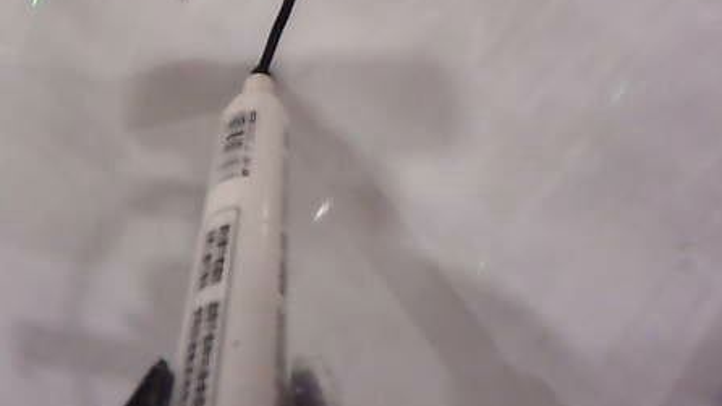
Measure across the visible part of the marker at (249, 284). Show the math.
Physical span: about 1.4 cm
Edges: (192, 278), (283, 288)
Apparent span = sqrt((283 - 192)^2 + (288 - 278)^2) = 92 px
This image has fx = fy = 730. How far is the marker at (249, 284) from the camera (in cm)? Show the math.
Distance = focal length * physical span / apparent span = 730 * 1.4 / 92 = 11.1 cm
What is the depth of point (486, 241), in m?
0.18
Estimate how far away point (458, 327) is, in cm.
19.1
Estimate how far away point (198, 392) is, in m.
0.09
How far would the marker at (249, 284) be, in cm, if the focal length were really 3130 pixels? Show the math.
Distance = focal length * physical span / apparent span = 3130 * 1.4 / 92 = 47.6 cm
